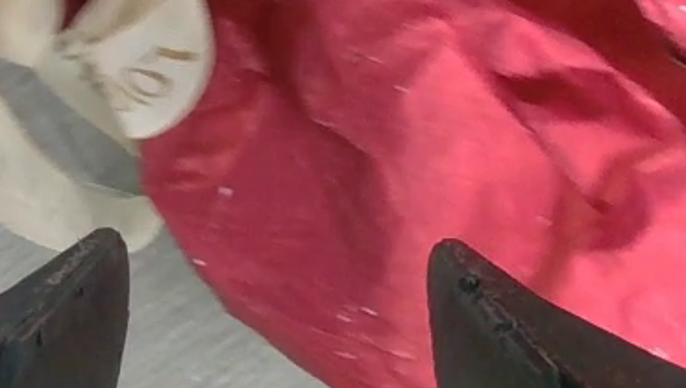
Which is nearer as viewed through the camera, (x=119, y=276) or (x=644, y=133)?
(x=119, y=276)

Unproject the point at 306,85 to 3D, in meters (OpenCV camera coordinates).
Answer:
(-0.008, -0.024, 0.174)

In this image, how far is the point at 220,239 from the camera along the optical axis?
0.618 feet

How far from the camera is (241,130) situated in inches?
7.13

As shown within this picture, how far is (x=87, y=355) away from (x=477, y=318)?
0.057 m

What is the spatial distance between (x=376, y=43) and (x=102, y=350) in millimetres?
85

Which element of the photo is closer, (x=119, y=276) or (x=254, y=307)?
(x=119, y=276)

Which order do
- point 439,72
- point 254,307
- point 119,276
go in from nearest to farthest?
point 119,276
point 439,72
point 254,307

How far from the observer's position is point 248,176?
18.4 centimetres

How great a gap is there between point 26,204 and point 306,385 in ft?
0.312

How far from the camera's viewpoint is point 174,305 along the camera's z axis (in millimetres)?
220

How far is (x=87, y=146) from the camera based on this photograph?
0.206 meters

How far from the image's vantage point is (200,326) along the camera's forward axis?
0.223m

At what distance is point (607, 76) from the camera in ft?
0.628

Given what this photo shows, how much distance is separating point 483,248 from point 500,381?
8.6 cm

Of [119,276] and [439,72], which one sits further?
[439,72]

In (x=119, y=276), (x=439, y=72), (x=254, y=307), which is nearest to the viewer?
(x=119, y=276)

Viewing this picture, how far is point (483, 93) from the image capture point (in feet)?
0.569

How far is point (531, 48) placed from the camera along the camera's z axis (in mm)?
190

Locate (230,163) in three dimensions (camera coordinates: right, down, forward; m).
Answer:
(-0.026, -0.007, 0.183)

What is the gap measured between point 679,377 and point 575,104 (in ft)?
0.388

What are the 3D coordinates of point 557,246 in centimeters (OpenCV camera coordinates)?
(5.0, 1.2, 19.1)

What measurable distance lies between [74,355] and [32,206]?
3.32 inches
